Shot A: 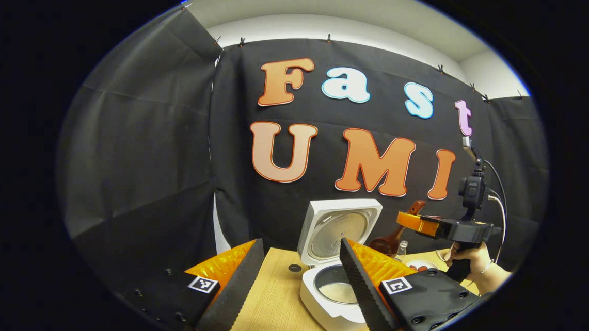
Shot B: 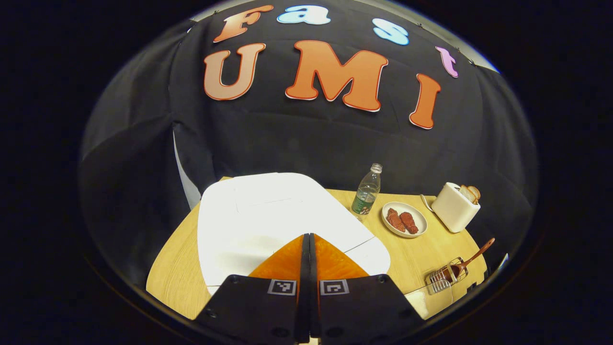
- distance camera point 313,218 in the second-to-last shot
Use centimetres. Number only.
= 34.9
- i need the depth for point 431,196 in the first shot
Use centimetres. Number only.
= 61.9
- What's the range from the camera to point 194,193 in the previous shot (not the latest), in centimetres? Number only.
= 67.5
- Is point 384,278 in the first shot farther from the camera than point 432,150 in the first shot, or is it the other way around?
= point 432,150 in the first shot
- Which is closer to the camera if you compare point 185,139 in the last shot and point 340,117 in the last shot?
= point 340,117 in the last shot
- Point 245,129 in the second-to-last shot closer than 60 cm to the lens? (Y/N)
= N
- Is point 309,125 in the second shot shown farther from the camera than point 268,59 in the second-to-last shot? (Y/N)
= N
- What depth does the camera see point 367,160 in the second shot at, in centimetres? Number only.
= 60.8
